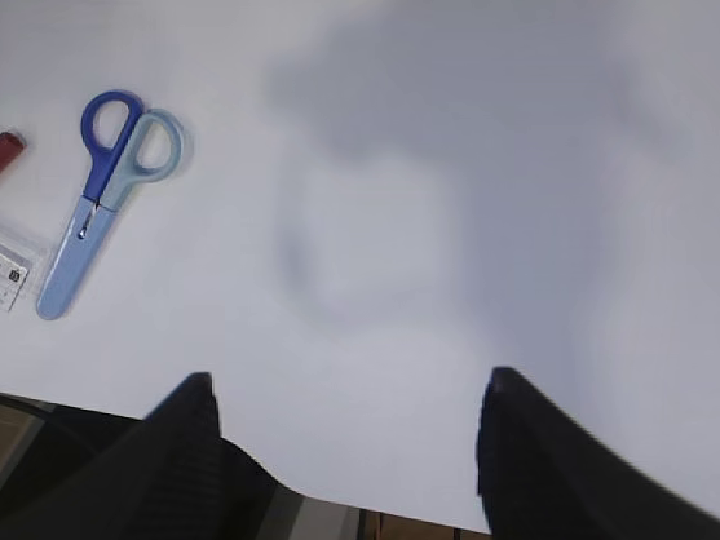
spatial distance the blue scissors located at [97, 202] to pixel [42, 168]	3.7 centimeters
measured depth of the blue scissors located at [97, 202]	31.3 centimeters
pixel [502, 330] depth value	31.4 centimeters
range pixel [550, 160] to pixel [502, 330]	8.5 centimeters
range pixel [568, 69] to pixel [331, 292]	15.3 centimeters
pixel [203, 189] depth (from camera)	31.5 centimeters
